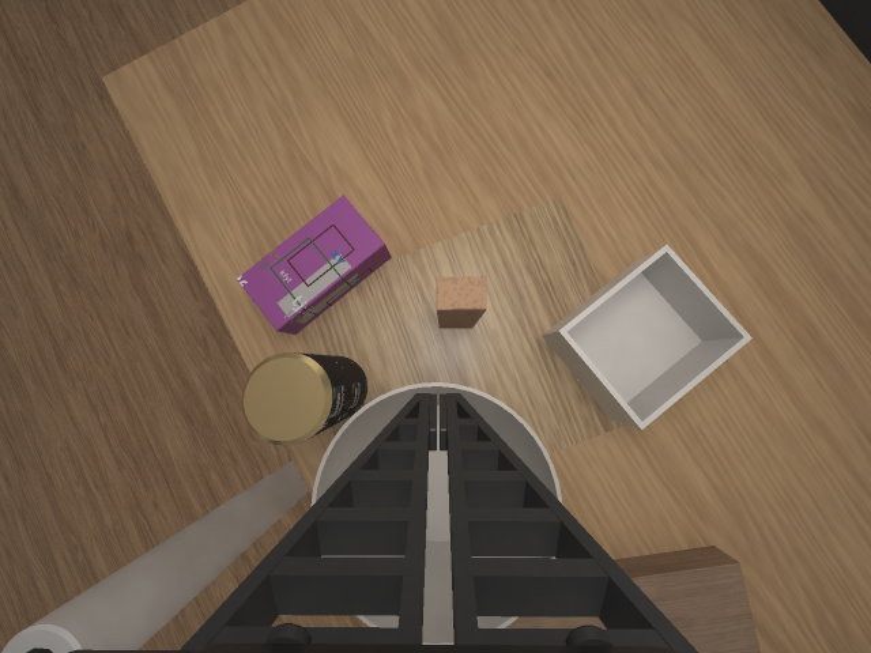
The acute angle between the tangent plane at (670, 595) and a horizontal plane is 0°.
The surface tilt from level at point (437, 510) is 0°.
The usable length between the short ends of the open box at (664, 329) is 11.9 cm.
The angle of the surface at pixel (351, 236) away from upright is 90°.
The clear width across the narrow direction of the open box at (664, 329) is 10.0 cm.
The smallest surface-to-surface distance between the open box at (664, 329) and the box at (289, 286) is 18.3 cm.
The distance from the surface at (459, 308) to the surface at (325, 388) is 11.0 cm.
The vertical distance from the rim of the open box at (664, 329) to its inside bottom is 5.0 cm.
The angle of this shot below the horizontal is 84°.
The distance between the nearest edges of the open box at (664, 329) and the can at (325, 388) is 19.0 cm.
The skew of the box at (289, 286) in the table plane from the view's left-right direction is 40°.
